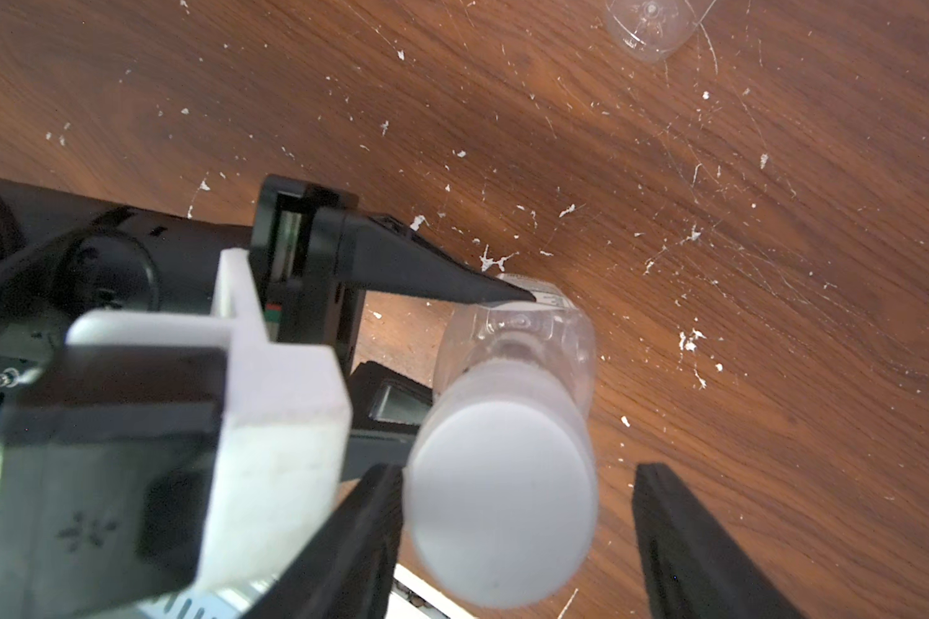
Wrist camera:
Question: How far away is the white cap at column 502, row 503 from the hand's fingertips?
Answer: 17 millimetres.

